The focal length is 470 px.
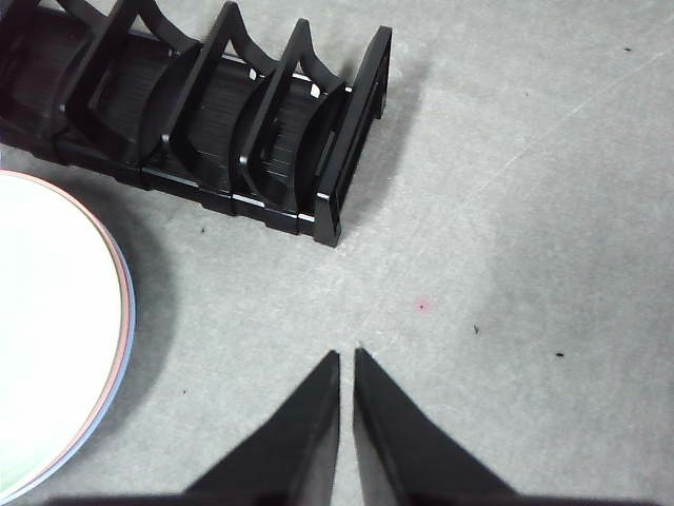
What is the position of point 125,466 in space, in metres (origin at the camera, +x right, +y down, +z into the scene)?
(-0.132, 0.129, 0.287)

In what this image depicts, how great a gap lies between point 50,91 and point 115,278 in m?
0.162

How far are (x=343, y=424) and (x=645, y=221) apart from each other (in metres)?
0.245

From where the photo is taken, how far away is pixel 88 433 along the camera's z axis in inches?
10.71

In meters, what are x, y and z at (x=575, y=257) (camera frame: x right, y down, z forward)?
(0.155, 0.004, 0.321)

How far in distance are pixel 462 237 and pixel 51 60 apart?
32.6 cm

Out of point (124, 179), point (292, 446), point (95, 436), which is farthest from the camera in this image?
point (124, 179)

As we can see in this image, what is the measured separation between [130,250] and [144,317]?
0.050m

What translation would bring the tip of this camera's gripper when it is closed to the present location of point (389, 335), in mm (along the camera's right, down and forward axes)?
(27, 25, 185)

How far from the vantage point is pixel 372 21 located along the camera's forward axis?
38.6 centimetres

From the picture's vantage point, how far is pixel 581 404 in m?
0.292

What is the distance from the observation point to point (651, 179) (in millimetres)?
337

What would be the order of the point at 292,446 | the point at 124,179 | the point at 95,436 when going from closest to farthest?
the point at 292,446 < the point at 95,436 < the point at 124,179

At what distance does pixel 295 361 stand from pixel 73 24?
0.997ft

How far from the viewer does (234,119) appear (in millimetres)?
346

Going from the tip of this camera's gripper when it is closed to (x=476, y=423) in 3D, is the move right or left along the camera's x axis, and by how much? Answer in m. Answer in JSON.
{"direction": "right", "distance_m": 0.079}

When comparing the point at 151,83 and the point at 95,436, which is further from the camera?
the point at 151,83

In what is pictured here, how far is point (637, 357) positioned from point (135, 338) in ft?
1.052

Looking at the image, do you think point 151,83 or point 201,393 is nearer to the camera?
point 201,393

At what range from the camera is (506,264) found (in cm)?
32.0

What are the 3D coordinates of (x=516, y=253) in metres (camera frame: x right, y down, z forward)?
(0.116, 0.001, 0.323)

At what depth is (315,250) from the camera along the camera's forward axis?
1.072 ft

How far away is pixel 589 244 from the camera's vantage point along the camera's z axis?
12.74 inches

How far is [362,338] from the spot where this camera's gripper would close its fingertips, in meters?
0.186

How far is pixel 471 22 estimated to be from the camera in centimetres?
38.4

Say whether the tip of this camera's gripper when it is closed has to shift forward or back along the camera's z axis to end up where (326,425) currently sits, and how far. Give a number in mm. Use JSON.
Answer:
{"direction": "back", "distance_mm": 31}
